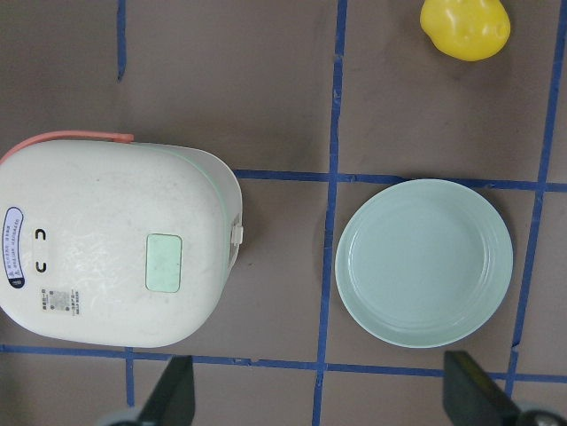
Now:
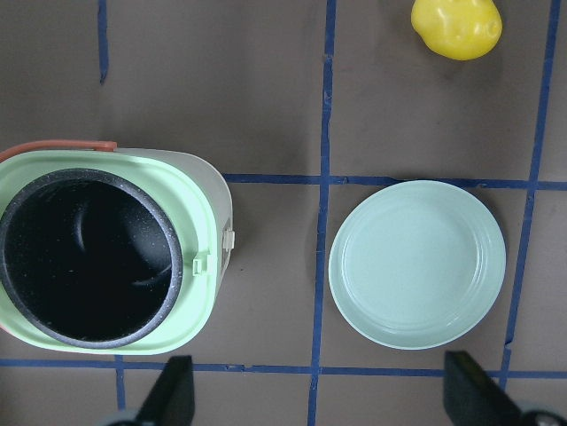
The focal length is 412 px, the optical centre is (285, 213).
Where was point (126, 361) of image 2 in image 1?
[135, 352]
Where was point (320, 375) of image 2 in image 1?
[325, 372]
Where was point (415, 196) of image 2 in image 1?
[422, 195]
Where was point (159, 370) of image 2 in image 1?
[165, 363]
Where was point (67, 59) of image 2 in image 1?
[87, 56]
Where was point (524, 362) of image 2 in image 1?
[531, 365]
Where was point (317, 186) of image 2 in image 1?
[326, 184]
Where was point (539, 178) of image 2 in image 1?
[548, 180]
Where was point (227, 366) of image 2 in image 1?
[234, 359]
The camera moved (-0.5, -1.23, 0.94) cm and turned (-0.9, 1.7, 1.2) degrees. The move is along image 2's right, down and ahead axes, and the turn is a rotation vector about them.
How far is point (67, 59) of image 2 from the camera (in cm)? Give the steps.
Same point in image 1: (87, 56)
Lens distortion: small
With the camera's turn undone = (87, 56) rotated by (0.9, -1.7, -1.2) degrees = (67, 51)
Shift in y = 51 - 59 = -8 px, too small to triangulate
Estimated depth: about 44.9 cm
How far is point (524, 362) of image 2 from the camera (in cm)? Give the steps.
Same point in image 1: (531, 365)
Lens distortion: small
With the camera's turn undone = (531, 365) rotated by (0.9, -1.7, -1.2) degrees = (516, 350)
Shift in y = 350 - 362 = -12 px
Pixels from centre = 350 - 213 = 137 px
Depth = (focal length * move down - pixels from centre * move ahead) / shift = (412 * (-1.23) - 137 * 0.94) / (-12) = (-506.76 - 128.78) / (-12) = -635.54 / (-12) = 53.0 cm
